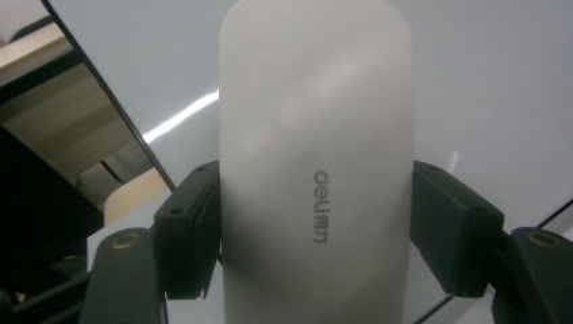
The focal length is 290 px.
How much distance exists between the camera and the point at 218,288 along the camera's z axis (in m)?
0.265

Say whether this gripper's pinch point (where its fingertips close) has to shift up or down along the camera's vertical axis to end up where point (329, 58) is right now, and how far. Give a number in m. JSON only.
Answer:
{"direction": "up", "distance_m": 0.039}

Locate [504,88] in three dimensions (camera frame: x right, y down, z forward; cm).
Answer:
(14.0, -4.8, 18.7)

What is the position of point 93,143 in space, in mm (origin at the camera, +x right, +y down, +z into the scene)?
(-874, -84, 1321)

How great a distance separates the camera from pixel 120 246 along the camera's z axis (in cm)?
6.4

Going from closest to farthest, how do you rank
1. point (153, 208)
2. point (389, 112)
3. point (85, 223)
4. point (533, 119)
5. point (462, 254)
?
1. point (462, 254)
2. point (389, 112)
3. point (533, 119)
4. point (153, 208)
5. point (85, 223)

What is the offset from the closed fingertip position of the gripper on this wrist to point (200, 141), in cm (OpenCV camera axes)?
(-5.6, -1.9, 4.6)

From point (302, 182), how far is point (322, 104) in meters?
0.025

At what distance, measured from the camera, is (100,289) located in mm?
53

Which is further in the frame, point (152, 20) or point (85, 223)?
point (85, 223)

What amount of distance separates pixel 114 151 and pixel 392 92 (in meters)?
1.549

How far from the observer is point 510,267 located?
6.2 cm

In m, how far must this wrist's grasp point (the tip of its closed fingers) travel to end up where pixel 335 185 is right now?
0.023

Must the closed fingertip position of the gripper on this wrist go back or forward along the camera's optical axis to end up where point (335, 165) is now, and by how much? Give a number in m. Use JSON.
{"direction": "back", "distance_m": 0.023}

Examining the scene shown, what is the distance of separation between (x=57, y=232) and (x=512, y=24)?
144.8cm

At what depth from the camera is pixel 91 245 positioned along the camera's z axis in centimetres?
35.8

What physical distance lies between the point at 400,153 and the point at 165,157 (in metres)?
0.119

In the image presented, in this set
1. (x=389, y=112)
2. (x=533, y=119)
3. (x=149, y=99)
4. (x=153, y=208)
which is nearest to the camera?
(x=389, y=112)

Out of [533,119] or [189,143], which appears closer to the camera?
[189,143]

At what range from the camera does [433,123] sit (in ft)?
0.585

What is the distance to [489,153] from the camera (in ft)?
0.606

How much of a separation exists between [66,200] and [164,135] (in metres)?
1.220

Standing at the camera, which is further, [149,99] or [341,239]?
[149,99]

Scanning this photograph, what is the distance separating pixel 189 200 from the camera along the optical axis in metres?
0.075

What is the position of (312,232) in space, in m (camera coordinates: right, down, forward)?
(0.008, 0.022, 0.092)

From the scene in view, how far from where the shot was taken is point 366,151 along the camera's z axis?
91mm

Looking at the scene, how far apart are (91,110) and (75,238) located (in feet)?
1.761
